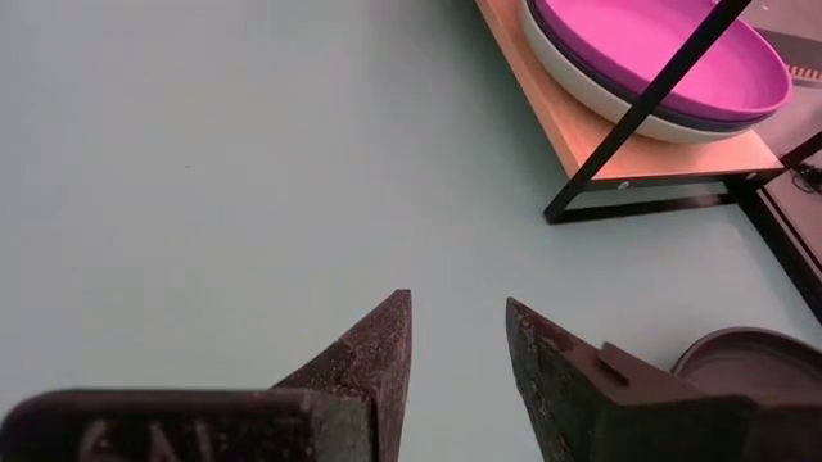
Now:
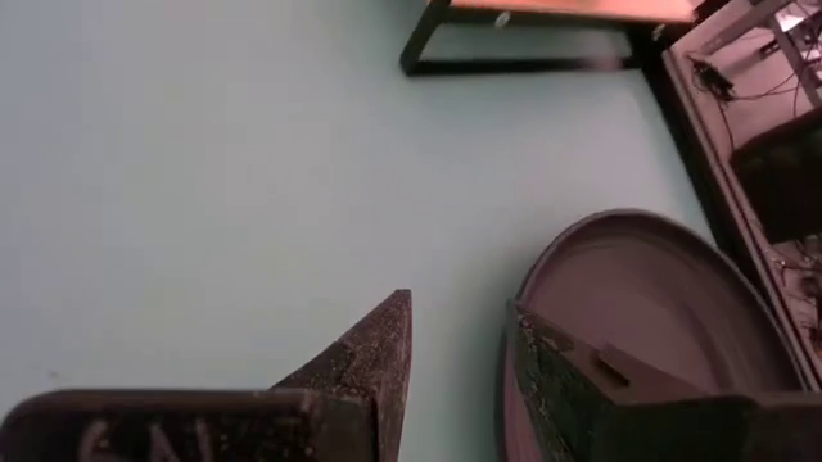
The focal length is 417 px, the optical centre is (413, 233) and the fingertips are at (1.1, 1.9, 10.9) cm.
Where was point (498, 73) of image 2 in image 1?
[618, 217]
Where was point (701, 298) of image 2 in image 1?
out of view
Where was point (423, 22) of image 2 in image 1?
[564, 191]
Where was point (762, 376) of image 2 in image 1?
out of view
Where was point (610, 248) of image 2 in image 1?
[738, 361]
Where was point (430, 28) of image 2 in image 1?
[571, 196]
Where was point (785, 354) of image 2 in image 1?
out of view
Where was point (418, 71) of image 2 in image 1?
[559, 220]
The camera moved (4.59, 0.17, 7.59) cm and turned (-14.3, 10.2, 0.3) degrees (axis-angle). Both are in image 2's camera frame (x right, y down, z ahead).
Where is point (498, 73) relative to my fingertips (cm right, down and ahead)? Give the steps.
In image 1: (618, 217)
Lens distortion: small
Corrected for the turn = (618, 217) rotated by (14.3, -10.2, -0.3) degrees = (538, 113)
Parallax in x = 538 - 498 = 40 px
Pixels from centre = 538 - 413 = 125 px
Depth = (focal length * move right - pixels from centre * move ahead) / parallax = (417 * 4.59 - 125 * 7.59) / 40 = (1914.03 - 948.75) / 40 = 965.28 / 40 = 24.1 cm
Right of the camera = (x - centre x) * depth / focal length = (498 - 413) * 24.1 / 417 = 4.9 cm
Down from the camera = (y - centre y) * depth / focal length = (73 - 233) * 24.1 / 417 = -9.2 cm
Offset = (right, down, depth) - fingertips = (4.9, -9.2, 24.1) - (1.1, 1.9, 10.9) = (3.8, -11.1, 13.2) cm
Would closing now pinch that exact spot? no
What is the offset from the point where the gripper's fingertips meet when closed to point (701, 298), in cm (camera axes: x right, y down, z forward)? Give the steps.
In image 1: out of view, so can't triangulate
Depth by eye ~ 22.4 cm
Right of the camera ~ 15.7 cm
Down from the camera ~ 3.5 cm
Offset = (right, down, depth) - fingertips = (15.7, 3.5, 22.4) - (1.1, 1.9, 10.9) = (14.6, 1.6, 11.5) cm
Would closing now pinch that exact spot? no
